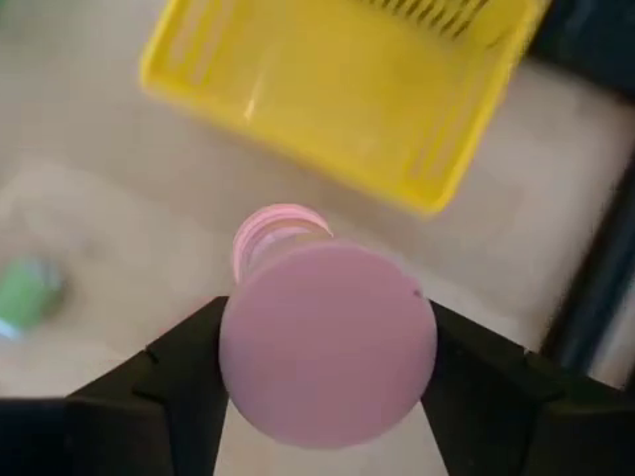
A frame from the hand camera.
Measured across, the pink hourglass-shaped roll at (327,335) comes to 4.3cm.
